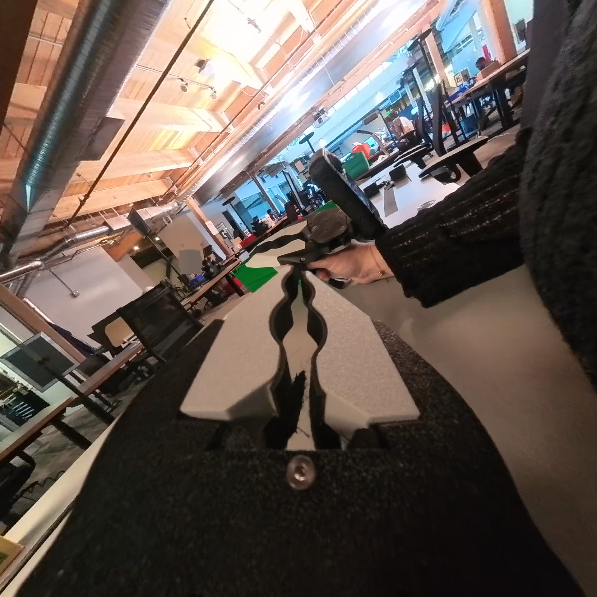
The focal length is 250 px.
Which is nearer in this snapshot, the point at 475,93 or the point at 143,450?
the point at 143,450

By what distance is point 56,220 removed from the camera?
4.570 metres

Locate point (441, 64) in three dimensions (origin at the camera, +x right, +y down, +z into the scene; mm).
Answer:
(2690, -4390, 4706)

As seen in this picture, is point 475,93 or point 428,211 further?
point 475,93

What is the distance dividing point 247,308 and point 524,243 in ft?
0.461

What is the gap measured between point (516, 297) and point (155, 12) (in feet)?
9.967

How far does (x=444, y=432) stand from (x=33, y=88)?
180.92 inches

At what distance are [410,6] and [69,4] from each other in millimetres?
5091

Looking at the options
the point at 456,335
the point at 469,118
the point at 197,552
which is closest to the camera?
the point at 197,552

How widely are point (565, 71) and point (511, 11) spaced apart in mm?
6960

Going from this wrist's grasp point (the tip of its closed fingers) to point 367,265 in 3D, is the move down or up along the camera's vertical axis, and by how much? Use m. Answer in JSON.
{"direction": "up", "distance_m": 0.027}

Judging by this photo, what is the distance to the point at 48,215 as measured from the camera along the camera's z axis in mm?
3411

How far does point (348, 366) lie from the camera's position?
0.077m

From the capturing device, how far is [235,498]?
0.046m

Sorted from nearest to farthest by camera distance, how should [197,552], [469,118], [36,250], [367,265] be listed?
[197,552] < [367,265] < [469,118] < [36,250]

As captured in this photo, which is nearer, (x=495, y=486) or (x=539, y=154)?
(x=495, y=486)

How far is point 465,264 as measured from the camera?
0.229 metres

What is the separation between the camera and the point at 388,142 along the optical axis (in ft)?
14.309

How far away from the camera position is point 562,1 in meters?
0.551

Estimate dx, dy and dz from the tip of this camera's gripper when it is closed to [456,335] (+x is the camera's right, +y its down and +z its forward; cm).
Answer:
(12.4, 4.4, 4.4)

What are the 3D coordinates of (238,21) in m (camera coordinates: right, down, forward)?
(-0.885, -4.117, 3.724)

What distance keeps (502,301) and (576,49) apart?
0.157 meters

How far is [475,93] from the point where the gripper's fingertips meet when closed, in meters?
5.632

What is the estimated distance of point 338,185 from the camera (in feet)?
0.880

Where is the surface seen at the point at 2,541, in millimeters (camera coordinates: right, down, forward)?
(-359, 294, 303)

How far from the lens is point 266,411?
0.069m

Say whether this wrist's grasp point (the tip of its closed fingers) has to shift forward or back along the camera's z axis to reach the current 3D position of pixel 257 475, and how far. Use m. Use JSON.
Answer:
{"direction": "back", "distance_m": 0.103}
